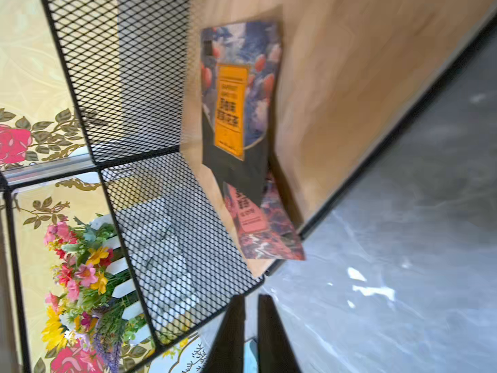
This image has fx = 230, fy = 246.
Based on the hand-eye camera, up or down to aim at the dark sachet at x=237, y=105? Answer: up
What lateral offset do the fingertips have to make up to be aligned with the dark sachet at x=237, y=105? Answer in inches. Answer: left: 0.2 inches
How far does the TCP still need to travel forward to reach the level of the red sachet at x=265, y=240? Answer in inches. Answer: 2.5 inches
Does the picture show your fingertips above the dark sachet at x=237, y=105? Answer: no
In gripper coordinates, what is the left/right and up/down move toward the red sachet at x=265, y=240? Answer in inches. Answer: right: 0.5 inches, then down: 0.9 inches
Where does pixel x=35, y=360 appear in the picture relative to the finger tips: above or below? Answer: below
